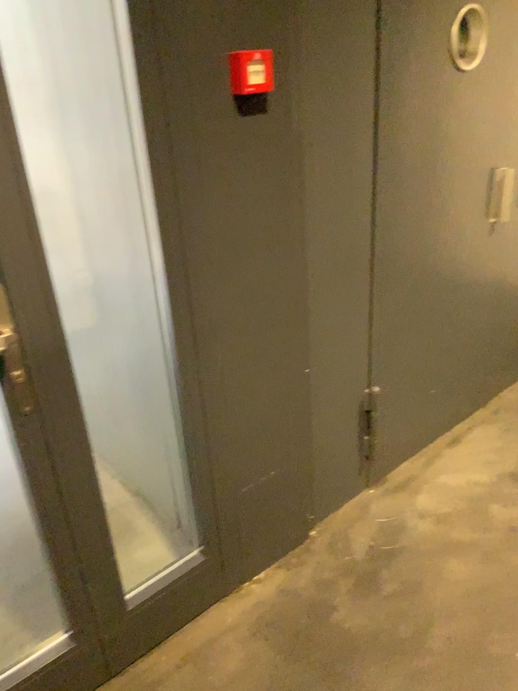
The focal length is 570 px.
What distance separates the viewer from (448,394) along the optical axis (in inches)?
100

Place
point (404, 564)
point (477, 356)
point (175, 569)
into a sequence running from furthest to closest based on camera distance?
1. point (477, 356)
2. point (404, 564)
3. point (175, 569)

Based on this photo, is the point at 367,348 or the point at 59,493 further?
the point at 367,348

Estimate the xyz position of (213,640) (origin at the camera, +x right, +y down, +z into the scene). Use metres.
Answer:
(-0.13, 0.88, 1.67)

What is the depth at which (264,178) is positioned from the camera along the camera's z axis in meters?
1.46

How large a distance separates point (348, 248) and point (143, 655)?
1.34m

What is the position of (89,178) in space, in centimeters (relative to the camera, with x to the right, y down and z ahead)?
(-49, -47, 167)

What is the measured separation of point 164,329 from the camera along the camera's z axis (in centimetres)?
140

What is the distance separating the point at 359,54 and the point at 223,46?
49 centimetres

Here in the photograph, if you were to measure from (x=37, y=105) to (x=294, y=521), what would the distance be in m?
1.59

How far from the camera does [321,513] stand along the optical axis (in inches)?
82.0

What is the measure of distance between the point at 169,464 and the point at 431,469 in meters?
1.12

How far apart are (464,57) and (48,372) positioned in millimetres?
1684

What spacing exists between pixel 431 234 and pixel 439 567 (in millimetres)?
1145

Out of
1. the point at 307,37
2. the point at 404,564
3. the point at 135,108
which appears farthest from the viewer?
the point at 404,564

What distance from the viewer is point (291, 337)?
1715 millimetres

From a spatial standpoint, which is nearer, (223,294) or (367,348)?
(223,294)

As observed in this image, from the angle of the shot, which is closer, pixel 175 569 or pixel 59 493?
pixel 59 493

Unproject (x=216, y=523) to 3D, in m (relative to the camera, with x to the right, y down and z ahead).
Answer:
(-0.13, 0.55, 1.71)

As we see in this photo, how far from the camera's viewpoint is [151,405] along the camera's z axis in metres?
1.85

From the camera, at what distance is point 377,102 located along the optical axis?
1.69m

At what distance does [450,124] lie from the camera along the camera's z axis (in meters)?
1.98

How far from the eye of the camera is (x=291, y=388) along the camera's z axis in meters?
1.78
